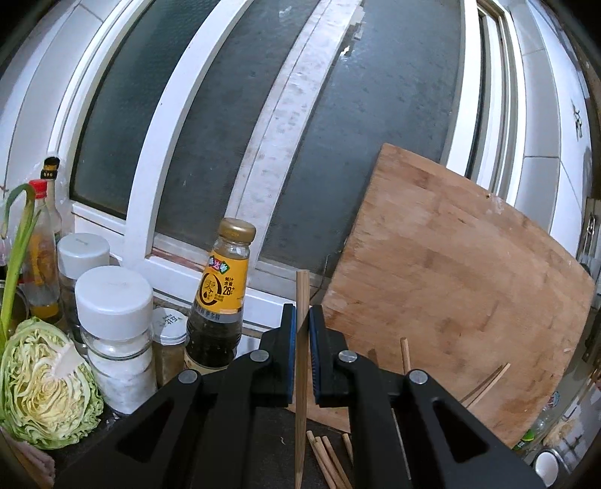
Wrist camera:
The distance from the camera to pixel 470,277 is 22.2 cm.
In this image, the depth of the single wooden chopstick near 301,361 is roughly 11.0 cm.
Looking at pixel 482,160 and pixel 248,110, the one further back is pixel 482,160.
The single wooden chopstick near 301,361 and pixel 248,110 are 26.0 cm apart.
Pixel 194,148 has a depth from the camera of 23.7 cm.
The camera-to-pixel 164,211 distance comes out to 25.6 cm.
